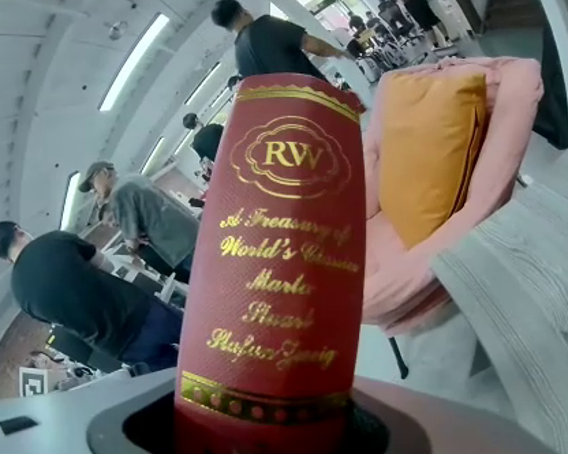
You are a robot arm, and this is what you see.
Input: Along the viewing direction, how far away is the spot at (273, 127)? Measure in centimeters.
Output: around 7.9 centimeters
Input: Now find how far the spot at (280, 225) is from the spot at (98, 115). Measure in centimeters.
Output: around 376.3 centimeters
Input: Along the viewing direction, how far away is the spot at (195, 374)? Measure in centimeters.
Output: around 5.2 centimeters
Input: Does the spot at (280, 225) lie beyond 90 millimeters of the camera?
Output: no
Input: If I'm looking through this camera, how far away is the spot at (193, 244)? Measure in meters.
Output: around 1.265 meters
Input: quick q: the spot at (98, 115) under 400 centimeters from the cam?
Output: yes
